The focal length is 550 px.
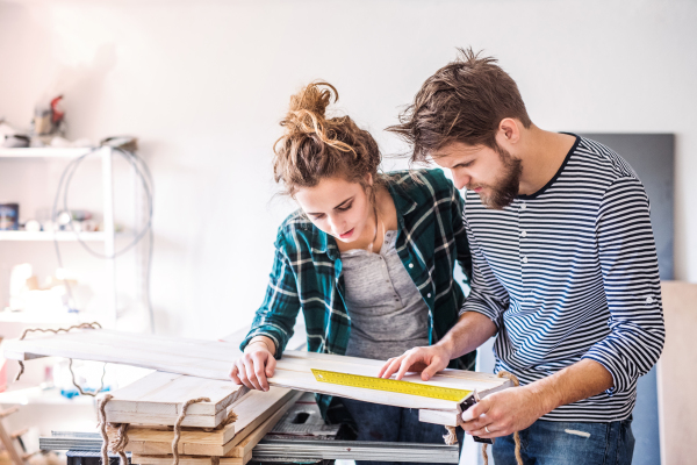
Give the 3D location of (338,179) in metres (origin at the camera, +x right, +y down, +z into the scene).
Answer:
(-0.02, -0.12, 1.22)

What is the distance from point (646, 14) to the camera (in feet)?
9.07

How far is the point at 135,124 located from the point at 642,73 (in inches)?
109

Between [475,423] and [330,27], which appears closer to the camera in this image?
[475,423]

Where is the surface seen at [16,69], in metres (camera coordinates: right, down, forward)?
(-1.98, -0.97, 3.30)

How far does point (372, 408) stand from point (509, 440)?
36 centimetres

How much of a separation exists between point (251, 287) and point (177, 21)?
5.21 feet

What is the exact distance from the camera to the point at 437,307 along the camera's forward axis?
4.70ft

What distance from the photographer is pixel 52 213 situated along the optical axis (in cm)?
330

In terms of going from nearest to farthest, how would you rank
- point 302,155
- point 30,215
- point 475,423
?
point 475,423 < point 302,155 < point 30,215

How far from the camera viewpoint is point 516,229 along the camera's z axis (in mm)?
1188

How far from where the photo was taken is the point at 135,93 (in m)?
3.23

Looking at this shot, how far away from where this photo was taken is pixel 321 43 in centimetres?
307

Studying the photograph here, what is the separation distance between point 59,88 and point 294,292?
262 centimetres

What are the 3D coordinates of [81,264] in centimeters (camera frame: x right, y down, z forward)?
(-160, 19, 332)

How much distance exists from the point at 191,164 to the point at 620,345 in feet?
8.79

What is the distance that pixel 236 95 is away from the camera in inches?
124

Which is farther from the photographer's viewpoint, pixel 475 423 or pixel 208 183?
pixel 208 183

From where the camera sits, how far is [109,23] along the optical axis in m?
3.22

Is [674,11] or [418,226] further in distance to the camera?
[674,11]

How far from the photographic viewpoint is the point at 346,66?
3.05m

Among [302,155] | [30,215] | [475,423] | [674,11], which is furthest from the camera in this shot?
[30,215]

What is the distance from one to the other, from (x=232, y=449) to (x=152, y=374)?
27 cm
